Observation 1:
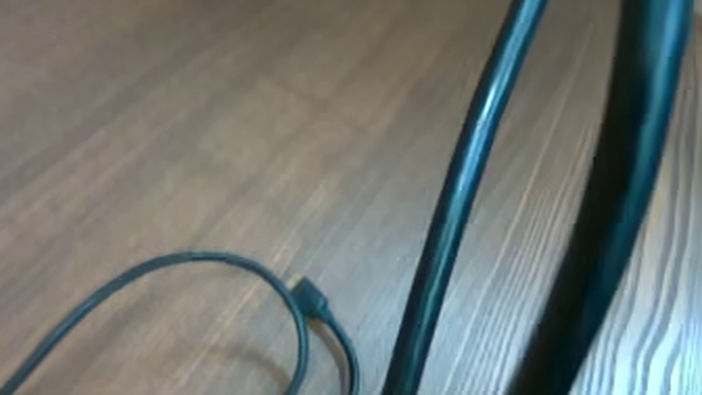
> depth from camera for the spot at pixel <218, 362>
Its depth is about 37.6 cm.
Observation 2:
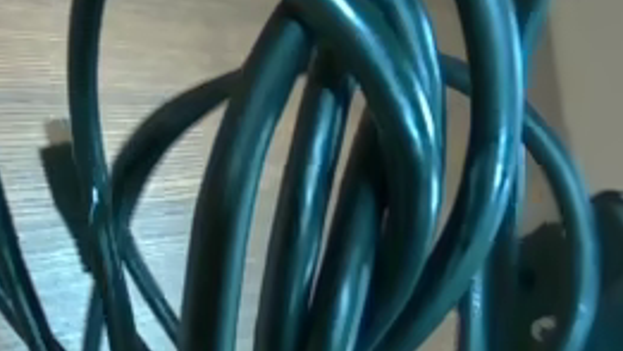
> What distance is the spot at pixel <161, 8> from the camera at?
I'd estimate 42.1 cm.
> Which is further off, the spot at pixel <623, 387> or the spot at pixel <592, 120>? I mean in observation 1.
The spot at pixel <592, 120>, I'd say.
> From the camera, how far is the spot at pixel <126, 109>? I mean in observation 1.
Roughly 48.4 cm from the viewpoint.
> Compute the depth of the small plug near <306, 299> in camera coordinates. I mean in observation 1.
It's about 40.9 cm away.
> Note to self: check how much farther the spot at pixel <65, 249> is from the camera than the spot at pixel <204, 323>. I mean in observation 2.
By about 26.8 cm.
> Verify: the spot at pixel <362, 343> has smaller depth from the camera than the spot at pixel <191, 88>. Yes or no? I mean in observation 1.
Yes
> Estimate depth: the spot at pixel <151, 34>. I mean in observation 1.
The depth is 54.0 cm.
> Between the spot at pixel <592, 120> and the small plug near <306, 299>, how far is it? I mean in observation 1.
34.1 cm
